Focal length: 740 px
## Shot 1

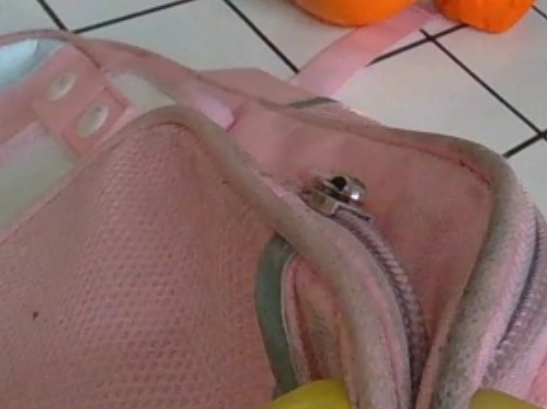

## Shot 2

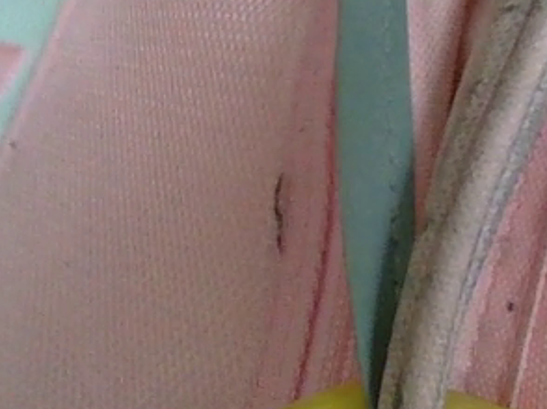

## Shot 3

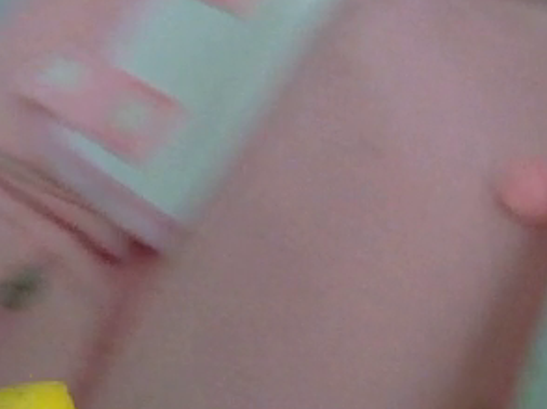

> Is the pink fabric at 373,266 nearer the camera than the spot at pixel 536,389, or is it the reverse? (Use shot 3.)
spot at pixel 536,389
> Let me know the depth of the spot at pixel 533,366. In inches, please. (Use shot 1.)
3.9
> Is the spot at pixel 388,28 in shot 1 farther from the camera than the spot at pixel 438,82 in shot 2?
Yes.
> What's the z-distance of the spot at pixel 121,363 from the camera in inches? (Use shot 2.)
5.5
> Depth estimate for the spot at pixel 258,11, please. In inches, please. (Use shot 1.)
18.2
